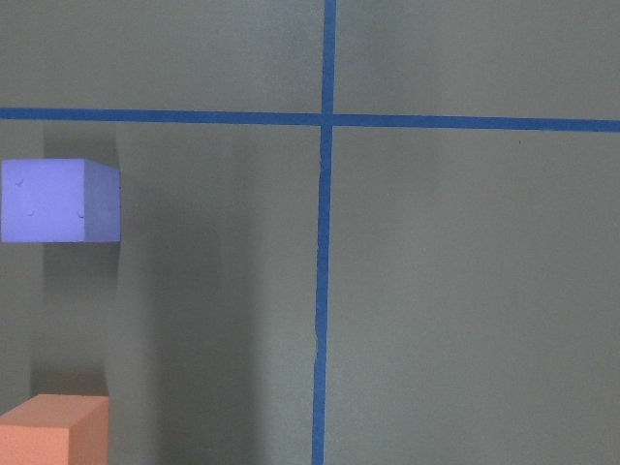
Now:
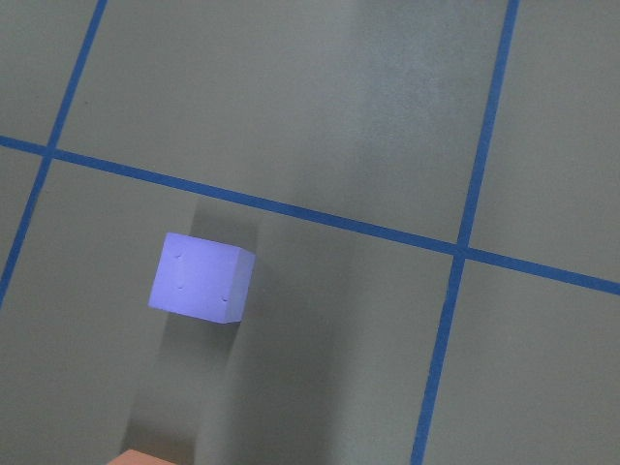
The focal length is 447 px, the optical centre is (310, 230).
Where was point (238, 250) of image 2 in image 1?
[83, 162]
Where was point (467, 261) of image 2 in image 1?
[334, 128]
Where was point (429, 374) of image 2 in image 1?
[318, 248]
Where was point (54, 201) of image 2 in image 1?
out of view
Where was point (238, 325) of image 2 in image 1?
[119, 244]
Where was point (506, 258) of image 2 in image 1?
[372, 117]
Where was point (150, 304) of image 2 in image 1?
[4, 240]
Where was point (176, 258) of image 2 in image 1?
[19, 185]
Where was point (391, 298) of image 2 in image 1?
[267, 183]
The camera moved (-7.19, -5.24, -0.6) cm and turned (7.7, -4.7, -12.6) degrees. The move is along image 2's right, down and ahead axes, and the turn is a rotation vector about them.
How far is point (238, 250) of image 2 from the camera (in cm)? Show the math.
Match in image 1: (83, 162)
Lens distortion: small
Corrected for the turn = (83, 162) rotated by (-7.7, 4.7, 12.6) degrees = (143, 182)
Shift in x = 143 − 238 = -95 px
Pixels from centre = 143 − 310 = -167 px
Depth = (focal length × move right − pixels from centre × move ahead) / shift = (447 × (-7.19) − (-167) × (-0.6)) / (-95) = (-3213.93 − 100.2) / (-95) = -3314.13 / (-95) = 34.9 cm
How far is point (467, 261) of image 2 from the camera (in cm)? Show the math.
Match in image 1: (334, 128)
Lens distortion: small
Corrected for the turn = (334, 128) rotated by (-7.7, 4.7, 12.6) degrees = (385, 200)
Shift in x = 385 − 467 = -82 px
Pixels from centre = 385 − 310 = 75 px
Depth = (focal length × move right − pixels from centre × move ahead) / shift = (447 × (-7.19) − 75 × (-0.6)) / (-82) = (-3213.93 − (-45)) / (-82) = -3168.93 / (-82) = 38.6 cm
